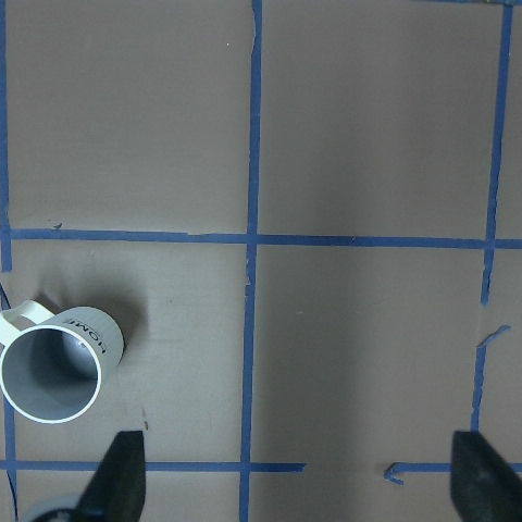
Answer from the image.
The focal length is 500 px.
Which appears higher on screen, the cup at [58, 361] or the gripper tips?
The cup at [58, 361] is higher in the image.
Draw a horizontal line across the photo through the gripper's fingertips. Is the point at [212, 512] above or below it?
The point at [212, 512] appears below the gripper's fingertips in the photo.
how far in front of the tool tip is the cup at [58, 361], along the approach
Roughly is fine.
0.34 m.
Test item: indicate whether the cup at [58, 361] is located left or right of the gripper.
The answer is left.
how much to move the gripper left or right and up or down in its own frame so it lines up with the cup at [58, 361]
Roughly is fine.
You'd move 0.21 m to the left and 0.08 m down.
